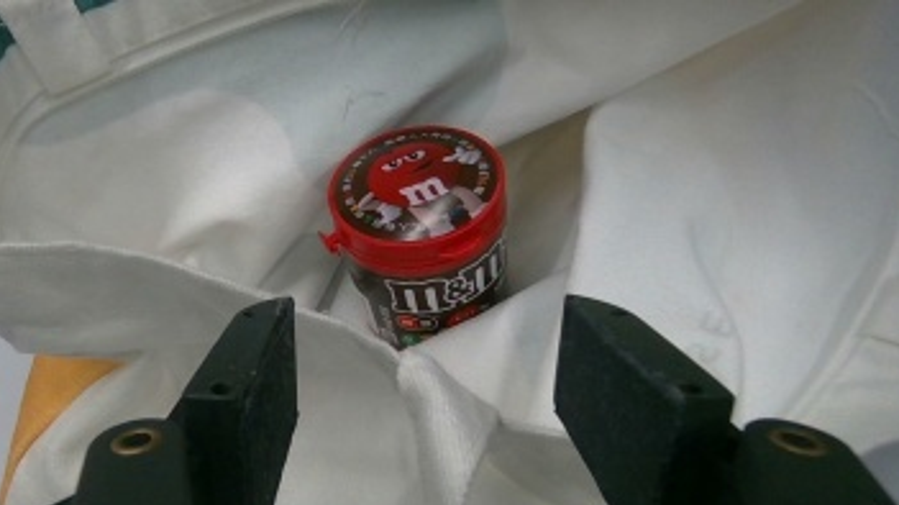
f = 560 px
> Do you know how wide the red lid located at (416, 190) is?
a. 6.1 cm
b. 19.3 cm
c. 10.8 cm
a
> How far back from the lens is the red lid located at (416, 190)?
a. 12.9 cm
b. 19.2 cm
b
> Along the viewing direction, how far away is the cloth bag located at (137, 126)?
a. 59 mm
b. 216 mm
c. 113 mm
b
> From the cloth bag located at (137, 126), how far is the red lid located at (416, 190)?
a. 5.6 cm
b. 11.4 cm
b
